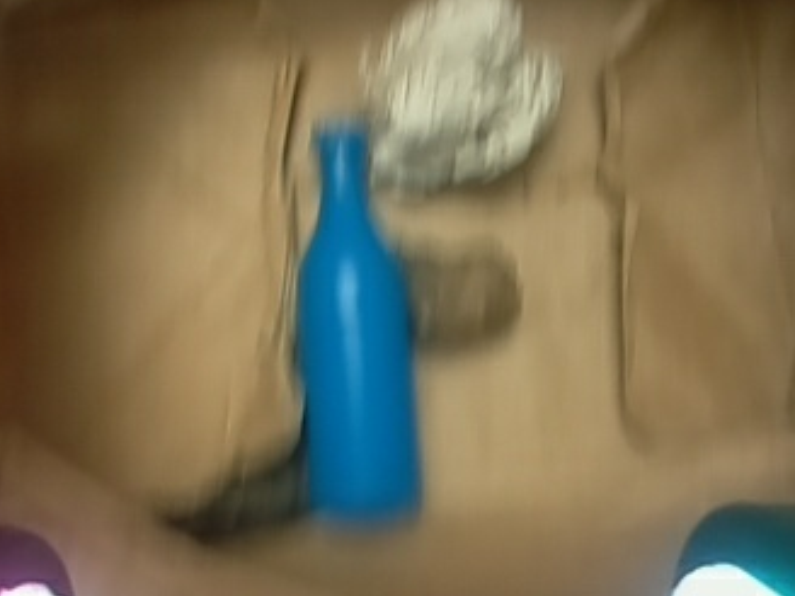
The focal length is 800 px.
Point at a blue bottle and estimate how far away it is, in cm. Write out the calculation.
Pixel: (357, 357)
Endpoints: (343, 121), (365, 523)
Span in pixels = √((365 − 343)² + (523 − 121)²) = 403 px
Physical span ≈ 11.1 cm
Depth = focal length × physical span / span in pixels = 800 × 11.1 / 403 = 22.0 cm
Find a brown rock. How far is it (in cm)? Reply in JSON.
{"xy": [461, 296], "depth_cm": 22.0}
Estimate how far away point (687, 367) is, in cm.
23.5
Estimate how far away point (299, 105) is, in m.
0.246
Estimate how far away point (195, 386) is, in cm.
24.0
